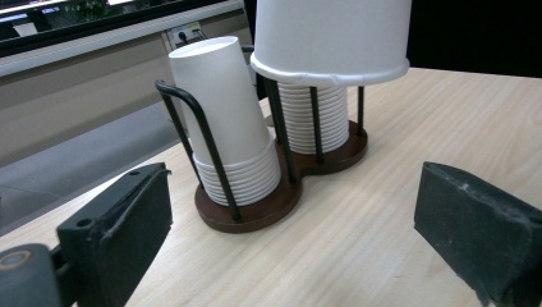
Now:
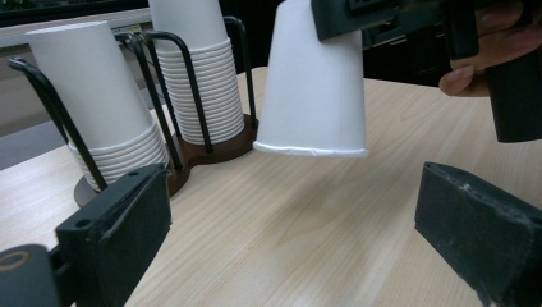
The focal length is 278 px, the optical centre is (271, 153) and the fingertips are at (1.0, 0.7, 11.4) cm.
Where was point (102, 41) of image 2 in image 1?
[235, 61]
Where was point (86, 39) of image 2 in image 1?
[223, 59]
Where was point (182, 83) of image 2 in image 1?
[298, 94]
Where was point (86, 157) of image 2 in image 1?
[220, 174]
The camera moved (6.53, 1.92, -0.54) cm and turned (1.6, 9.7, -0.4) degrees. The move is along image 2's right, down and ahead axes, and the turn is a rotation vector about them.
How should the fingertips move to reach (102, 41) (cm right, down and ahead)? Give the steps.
In image 1: (235, 61)
Lens distortion: small
With the camera's turn undone = (235, 61) rotated by (-1.6, -9.7, 0.4) degrees = (187, 66)
Shift in x = 187 - 102 = 85 px
Pixels from centre = 187 - 271 = -84 px
Depth = (focal length · move right - pixels from centre · move ahead) / shift = (278 · 6.53 - (-84) · (-0.54)) / 85 = (1815.34 - 45.36) / 85 = 1769.98 / 85 = 20.8 cm
Right of the camera = (x - centre x) · depth / focal length = (102 - 271) · 20.8 / 278 = -12.6 cm
Down from the camera = (y - centre y) · depth / focal length = (41 - 153) · 20.8 / 278 = -8.4 cm
From the fingertips = (right, down, depth) - fingertips = (-12.6, -8.4, 20.8) - (1.0, 0.7, 11.4) = (-13.6, -9.1, 9.4) cm
Between the fingers? no
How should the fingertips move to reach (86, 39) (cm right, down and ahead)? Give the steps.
In image 1: (223, 59)
Lens distortion: small
With the camera's turn undone = (223, 59) rotated by (-1.6, -9.7, 0.4) degrees = (174, 63)
Shift in x = 174 - 86 = 88 px
Pixels from centre = 174 - 271 = -97 px
Depth = (focal length · move right - pixels from centre · move ahead) / shift = (278 · 6.53 - (-97) · (-0.54)) / 88 = (1815.34 - 52.38) / 88 = 1762.96 / 88 = 20.0 cm
Right of the camera ≈ -13.4 cm
Down from the camera ≈ -8.4 cm
From the fingertips = (right, down, depth) - fingertips = (-13.4, -8.4, 20.0) - (1.0, 0.7, 11.4) = (-14.4, -9.1, 8.6) cm
Between the fingers? no
